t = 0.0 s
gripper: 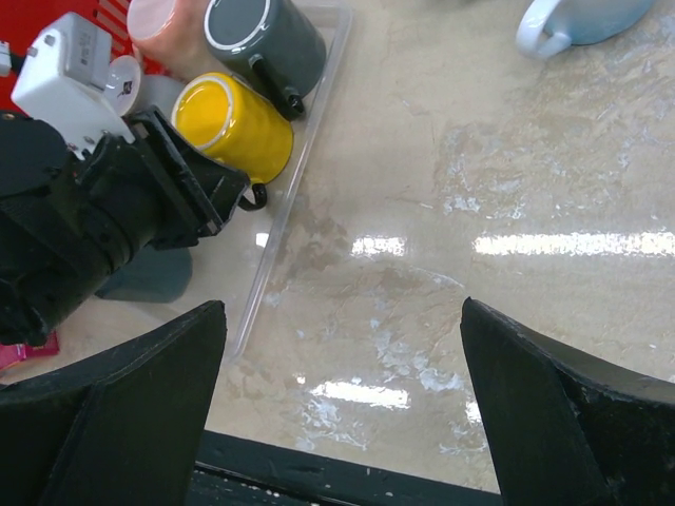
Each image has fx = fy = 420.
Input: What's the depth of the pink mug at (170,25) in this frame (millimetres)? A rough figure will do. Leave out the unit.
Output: 396
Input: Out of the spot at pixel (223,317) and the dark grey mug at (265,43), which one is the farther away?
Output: dark grey mug at (265,43)
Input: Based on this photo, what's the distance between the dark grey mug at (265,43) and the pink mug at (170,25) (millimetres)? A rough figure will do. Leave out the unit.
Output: 116
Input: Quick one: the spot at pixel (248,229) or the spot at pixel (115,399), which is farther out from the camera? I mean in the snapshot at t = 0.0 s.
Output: spot at pixel (248,229)
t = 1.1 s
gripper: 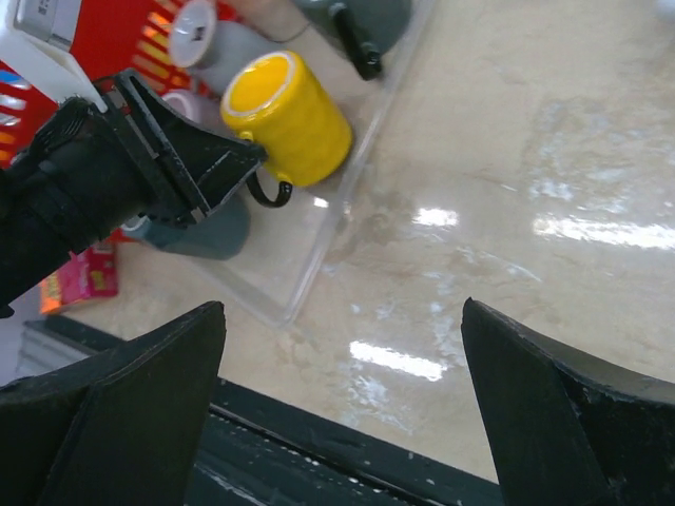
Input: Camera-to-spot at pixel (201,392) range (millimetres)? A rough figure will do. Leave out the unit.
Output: 126
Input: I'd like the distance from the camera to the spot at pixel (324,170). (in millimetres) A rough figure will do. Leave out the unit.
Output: 370
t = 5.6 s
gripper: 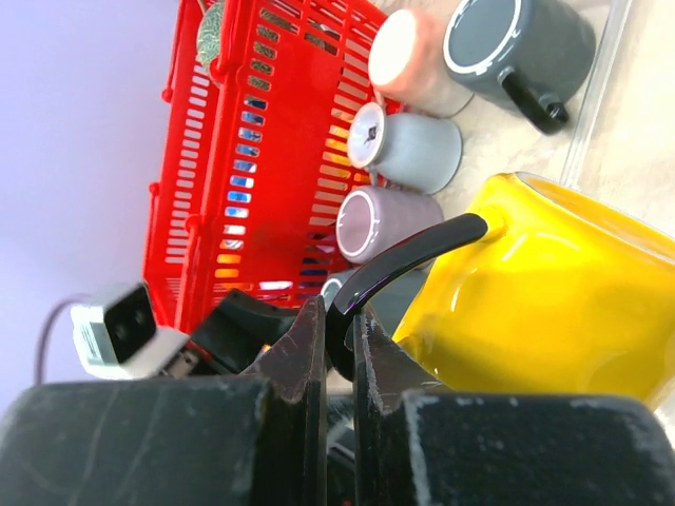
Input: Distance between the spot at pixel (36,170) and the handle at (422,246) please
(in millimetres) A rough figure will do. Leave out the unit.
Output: 731
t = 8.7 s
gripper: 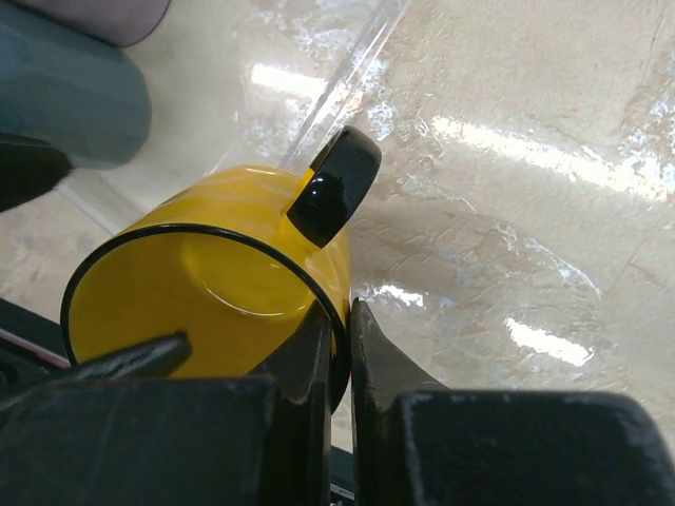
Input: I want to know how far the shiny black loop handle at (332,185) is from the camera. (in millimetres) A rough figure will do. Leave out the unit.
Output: 112
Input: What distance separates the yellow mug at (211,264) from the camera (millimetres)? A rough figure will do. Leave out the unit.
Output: 180
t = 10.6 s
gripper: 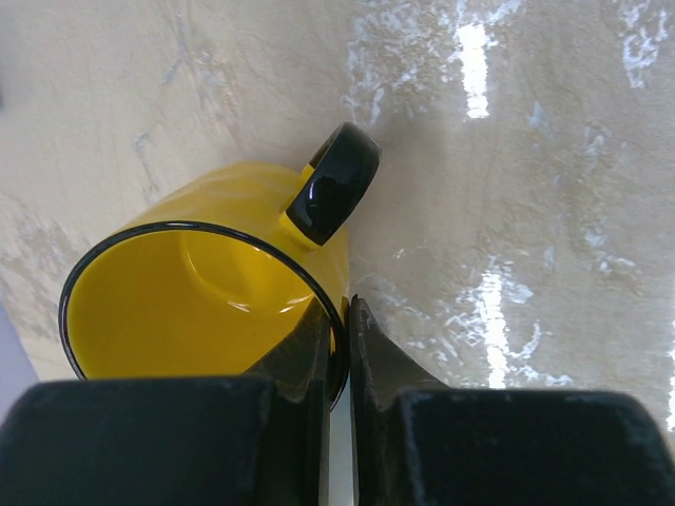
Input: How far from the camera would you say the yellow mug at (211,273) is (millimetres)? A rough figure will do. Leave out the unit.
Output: 183
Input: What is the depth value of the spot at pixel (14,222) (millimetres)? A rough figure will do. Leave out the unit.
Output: 321
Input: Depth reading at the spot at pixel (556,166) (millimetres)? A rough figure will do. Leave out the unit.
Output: 167
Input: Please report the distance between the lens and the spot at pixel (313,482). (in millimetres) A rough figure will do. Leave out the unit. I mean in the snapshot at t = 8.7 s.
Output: 68
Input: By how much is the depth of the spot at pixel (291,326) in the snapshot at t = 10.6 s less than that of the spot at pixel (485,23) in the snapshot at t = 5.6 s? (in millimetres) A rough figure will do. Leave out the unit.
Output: 122
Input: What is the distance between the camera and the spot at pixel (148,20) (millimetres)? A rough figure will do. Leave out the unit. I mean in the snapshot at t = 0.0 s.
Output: 407
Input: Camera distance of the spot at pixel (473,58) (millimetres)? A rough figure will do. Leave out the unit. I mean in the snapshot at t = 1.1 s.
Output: 347
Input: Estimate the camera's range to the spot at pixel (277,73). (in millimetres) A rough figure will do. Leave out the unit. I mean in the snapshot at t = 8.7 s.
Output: 251
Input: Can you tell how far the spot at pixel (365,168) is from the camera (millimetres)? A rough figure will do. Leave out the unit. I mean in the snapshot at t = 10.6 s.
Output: 113
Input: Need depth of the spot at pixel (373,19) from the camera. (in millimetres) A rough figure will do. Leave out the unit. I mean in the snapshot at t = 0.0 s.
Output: 403
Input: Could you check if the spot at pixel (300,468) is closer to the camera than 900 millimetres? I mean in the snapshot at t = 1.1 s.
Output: yes
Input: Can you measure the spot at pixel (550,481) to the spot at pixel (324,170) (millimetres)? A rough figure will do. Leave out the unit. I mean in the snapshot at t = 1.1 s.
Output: 318
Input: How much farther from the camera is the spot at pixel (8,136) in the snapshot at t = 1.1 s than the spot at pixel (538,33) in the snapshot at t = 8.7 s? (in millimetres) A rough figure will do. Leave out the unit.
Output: 133
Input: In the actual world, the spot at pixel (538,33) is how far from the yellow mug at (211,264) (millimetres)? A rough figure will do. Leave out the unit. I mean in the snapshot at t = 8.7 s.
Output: 203
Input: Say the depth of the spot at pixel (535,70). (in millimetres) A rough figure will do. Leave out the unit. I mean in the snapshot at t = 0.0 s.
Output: 333
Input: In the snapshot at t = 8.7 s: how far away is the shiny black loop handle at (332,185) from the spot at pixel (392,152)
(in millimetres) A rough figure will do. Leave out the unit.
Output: 141
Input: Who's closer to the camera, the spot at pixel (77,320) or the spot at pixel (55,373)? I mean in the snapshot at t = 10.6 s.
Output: spot at pixel (77,320)
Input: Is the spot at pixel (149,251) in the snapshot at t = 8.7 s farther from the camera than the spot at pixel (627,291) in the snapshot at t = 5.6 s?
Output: yes
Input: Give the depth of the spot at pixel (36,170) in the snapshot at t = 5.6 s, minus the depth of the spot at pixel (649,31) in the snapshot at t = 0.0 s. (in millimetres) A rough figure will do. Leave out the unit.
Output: 332
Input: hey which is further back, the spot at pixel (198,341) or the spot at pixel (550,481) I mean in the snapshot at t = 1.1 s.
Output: spot at pixel (198,341)
